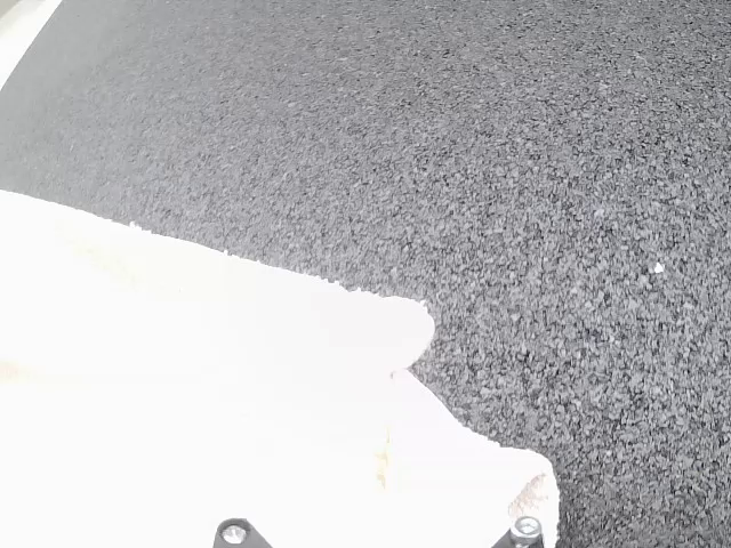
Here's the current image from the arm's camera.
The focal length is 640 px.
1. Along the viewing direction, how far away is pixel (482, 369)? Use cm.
17.5 centimetres
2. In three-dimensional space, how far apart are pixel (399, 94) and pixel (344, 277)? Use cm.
8.2 centimetres
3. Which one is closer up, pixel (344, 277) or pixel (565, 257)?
pixel (565, 257)
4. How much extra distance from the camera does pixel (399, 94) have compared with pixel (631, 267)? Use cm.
7.6 centimetres
